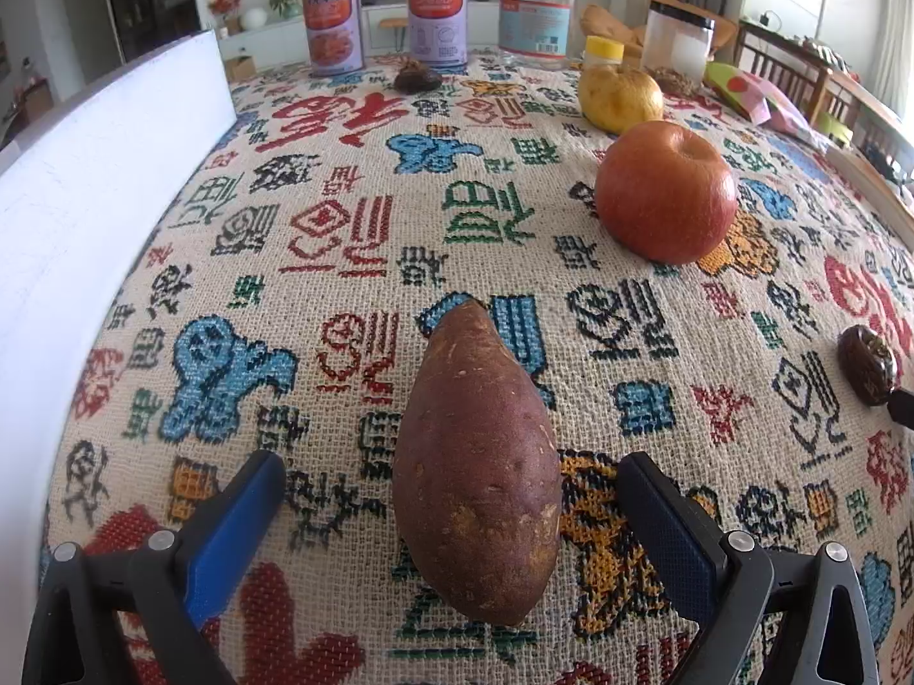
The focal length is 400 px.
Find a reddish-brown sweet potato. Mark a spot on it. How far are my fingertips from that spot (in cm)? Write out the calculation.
Where the fingertips would meet: at (446, 446), depth ≈ 13.1 cm
Reddish-brown sweet potato: at (476, 473), depth ≈ 7.6 cm
Ahead = object depth - fingertip depth = 7.6 - 13.1 = -5.5 cm
Right of the fingertips ≈ 0.6 cm
Down from the fingertips ≈ -0.9 cm
Distance = √(ahead² + right² + down²) = √((-5.5)² + 0.6² + (-0.9)²) = 5.6 cm
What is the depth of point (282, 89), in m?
0.34
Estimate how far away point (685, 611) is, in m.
0.06
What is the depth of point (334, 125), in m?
0.26
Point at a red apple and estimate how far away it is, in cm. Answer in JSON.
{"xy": [665, 188], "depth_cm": 13.4}
